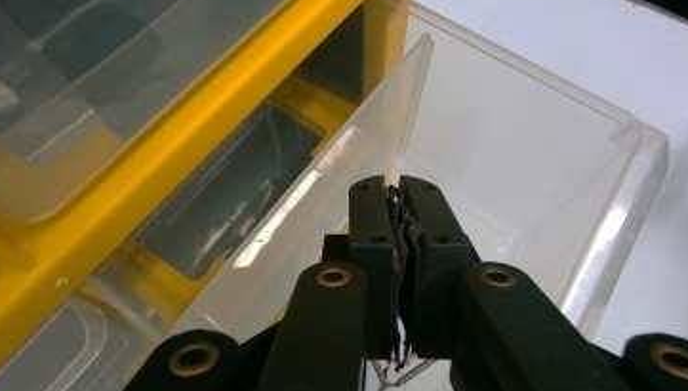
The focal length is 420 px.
[INFO] drawer in frame: Yes.
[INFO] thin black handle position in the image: No thin black handle in this image.
[INFO] Distance (the surface at column 294, row 142, the surface at column 582, row 311): 15.4cm.
